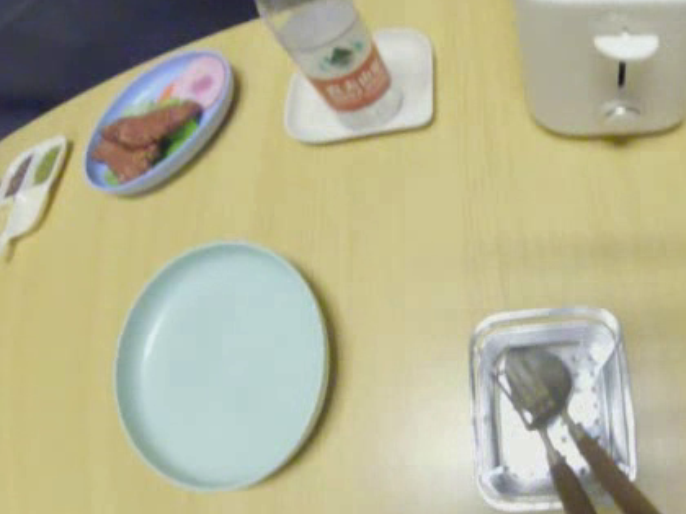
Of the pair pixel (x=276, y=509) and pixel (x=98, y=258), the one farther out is pixel (x=98, y=258).
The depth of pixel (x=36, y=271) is 563 mm.
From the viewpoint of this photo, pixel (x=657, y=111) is 300 mm away.
